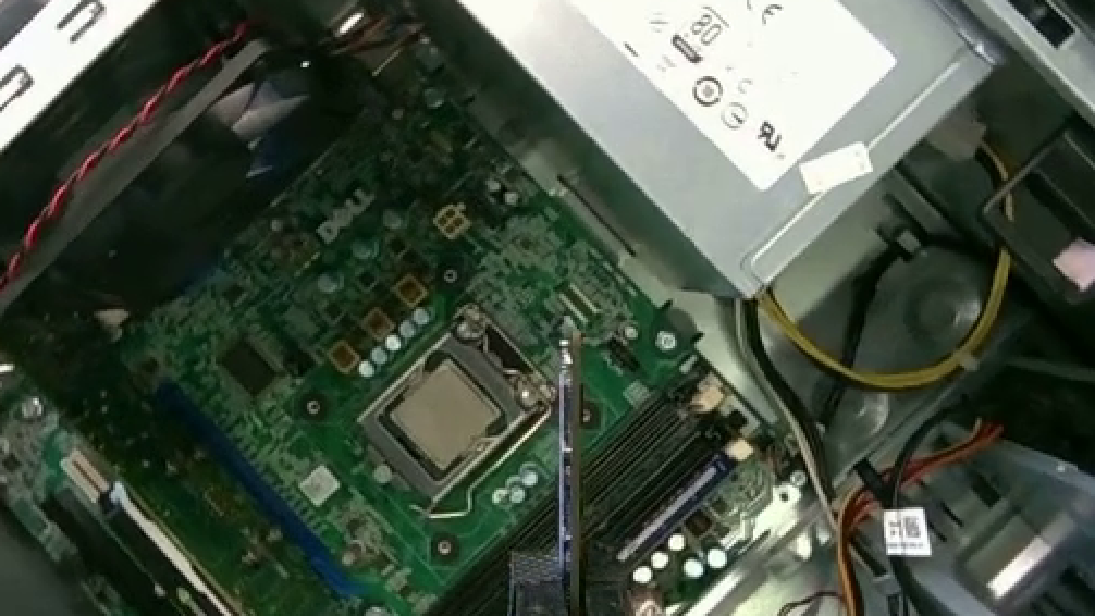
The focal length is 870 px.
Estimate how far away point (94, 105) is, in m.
0.201
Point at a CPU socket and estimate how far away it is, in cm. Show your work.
Position in the image: (469, 395)
Opposite edges: (395, 471), (515, 351)
Span in the image = √((515 - 395)² + (471 - 351)²) = 170 px
Actual span ≈ 6.5 cm
Distance from the camera = focal length · actual span / span in the image = 870 · 6.5 / 170 = 33.3 cm
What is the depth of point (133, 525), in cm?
27.1
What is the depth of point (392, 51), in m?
0.314
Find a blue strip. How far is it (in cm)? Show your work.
Position in the image: (168, 395)
Opposite edges: (160, 386), (357, 595)
Span in the image = √((357 - 160)² + (595 - 386)²) = 287 px
Actual span ≈ 11.2 cm
Distance from the camera = focal length · actual span / span in the image = 870 · 11.2 / 287 = 34.0 cm
